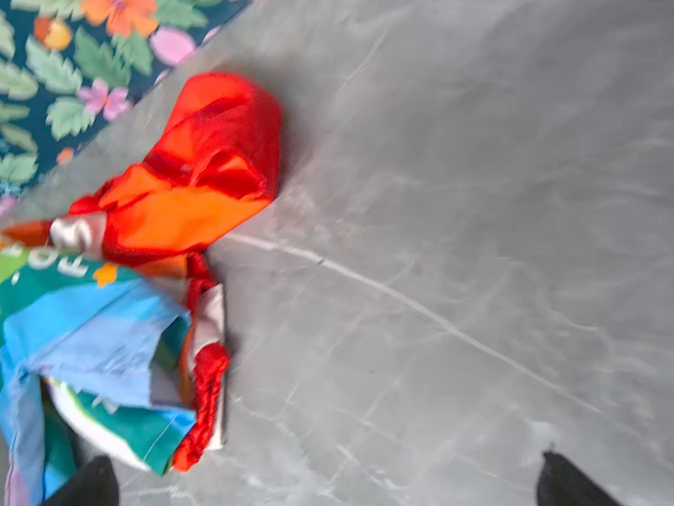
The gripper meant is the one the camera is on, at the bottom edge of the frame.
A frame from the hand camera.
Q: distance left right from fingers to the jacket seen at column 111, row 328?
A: 152 millimetres left
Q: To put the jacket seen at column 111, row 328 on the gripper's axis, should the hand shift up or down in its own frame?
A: down
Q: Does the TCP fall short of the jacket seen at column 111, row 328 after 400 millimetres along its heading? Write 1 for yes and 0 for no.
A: 0
